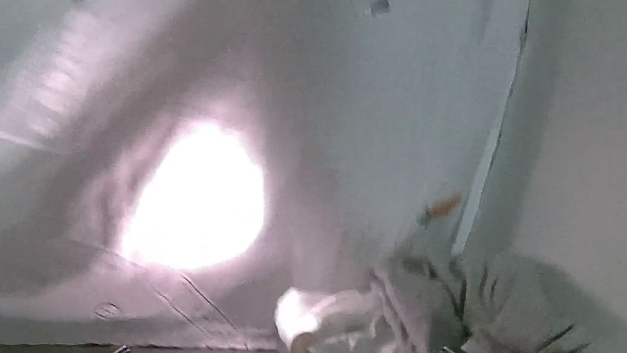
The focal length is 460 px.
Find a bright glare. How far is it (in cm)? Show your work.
Pixel: (199, 215)
Edge pixels: (147, 181), (261, 229)
Apparent size = sqrt((261 - 147)**2 + (229 - 181)**2) = 124 px
Real size ~ 15.0 cm
Depth = focal length * real size / apparent size = 460 * 15.0 / 124 = 55.6 cm
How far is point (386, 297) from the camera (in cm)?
49.5
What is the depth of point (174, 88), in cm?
44.5
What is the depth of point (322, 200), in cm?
55.4
